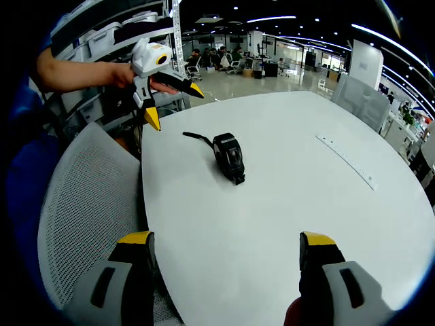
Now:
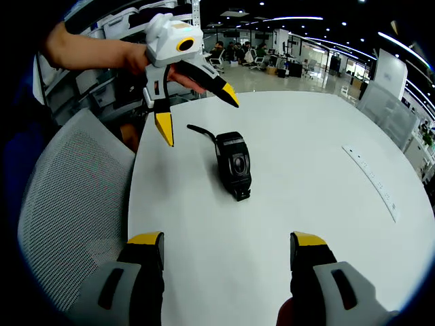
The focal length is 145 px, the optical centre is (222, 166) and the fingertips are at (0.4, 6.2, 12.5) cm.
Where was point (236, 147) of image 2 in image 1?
[231, 143]
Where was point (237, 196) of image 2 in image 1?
[236, 181]
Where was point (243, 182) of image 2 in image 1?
[238, 169]
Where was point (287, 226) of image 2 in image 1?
[281, 208]
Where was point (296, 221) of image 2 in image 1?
[288, 204]
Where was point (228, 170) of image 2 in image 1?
[227, 161]
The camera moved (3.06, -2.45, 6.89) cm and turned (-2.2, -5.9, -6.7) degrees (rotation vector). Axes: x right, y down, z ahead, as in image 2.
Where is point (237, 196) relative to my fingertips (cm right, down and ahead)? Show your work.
Same point in image 1: (236, 181)
Lens distortion: small
Without the rotation = (236, 181) rotated by (2.2, 5.9, 6.7) degrees = (250, 178)
Parallax in y = 178 - 196 = -18 px
Pixels from centre = 178 - 166 = 12 px
Depth = (focal length * move down - pixels from centre * move ahead) / parallax = (145 * (-2.45) - 12 * 6.89) / (-18) = (-355.25 - 82.68) / (-18) = -437.93 / (-18) = 24.3 cm
Right of the camera = (x - centre x) * depth / focal length = (237 - 222) * 24.3 / 145 = 2.5 cm
Down from the camera = (y - centre y) * depth / focal length = (196 - 166) * 24.3 / 145 = 5.0 cm
From the fingertips = (right, down, depth) - fingertips = (2.5, 5.0, 24.3) - (0.4, 6.2, 12.5) = (2.1, -1.2, 11.8) cm
Is that point where the fingertips would close? no
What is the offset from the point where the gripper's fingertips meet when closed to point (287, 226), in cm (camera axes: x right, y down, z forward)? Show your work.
Same point in image 1: (281, 208)
Lens distortion: too large to triangulate
Estimated depth ≈ 20.0 cm
Right of the camera ≈ 10.4 cm
Down from the camera ≈ 9.6 cm
From the fingertips = (right, down, depth) - fingertips = (10.4, 9.6, 20.0) - (0.4, 6.2, 12.5) = (10.0, 3.4, 7.5) cm
Is that point where the fingertips would close? no
